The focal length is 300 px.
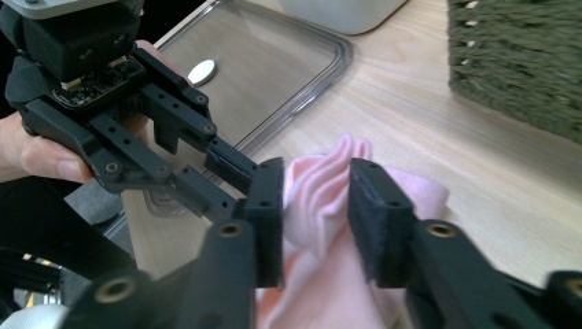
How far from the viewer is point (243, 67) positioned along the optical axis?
11.55 inches

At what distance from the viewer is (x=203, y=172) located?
23.4cm

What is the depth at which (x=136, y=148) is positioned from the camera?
149mm

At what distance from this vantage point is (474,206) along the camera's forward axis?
0.138 meters

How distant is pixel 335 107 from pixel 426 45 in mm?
76

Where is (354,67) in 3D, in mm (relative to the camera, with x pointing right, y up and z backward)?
(49, 73, -226)

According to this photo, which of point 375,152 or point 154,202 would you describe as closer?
point 375,152

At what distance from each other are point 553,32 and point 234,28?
12.39 inches

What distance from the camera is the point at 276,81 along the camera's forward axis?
257mm

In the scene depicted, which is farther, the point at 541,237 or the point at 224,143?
the point at 224,143

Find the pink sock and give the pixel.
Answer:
[316,185]

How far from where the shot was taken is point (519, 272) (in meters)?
0.118

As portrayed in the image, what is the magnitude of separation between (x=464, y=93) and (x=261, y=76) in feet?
0.549

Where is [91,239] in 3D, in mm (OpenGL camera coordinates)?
(-279, -106, -414)

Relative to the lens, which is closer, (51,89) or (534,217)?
(534,217)

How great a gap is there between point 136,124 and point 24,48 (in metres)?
0.064

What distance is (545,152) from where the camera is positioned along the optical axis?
0.137 m

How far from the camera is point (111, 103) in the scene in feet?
0.532
